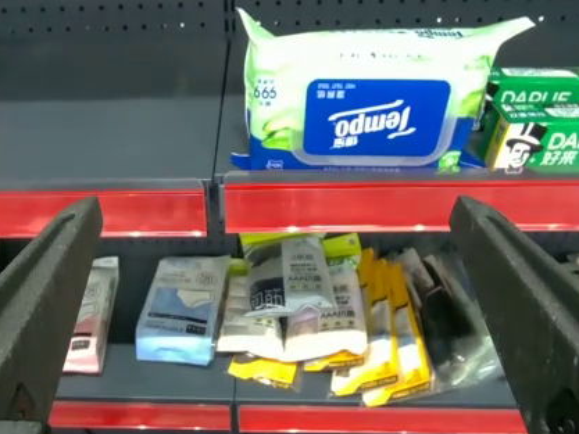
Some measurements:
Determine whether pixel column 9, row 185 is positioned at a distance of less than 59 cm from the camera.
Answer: Yes.
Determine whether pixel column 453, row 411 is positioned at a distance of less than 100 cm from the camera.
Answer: Yes.
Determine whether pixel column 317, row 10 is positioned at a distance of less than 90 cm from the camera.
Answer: Yes.
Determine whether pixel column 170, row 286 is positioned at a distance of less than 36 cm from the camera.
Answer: No.
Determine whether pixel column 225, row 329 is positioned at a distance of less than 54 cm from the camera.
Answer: No.
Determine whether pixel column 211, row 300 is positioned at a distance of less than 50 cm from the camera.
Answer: No.
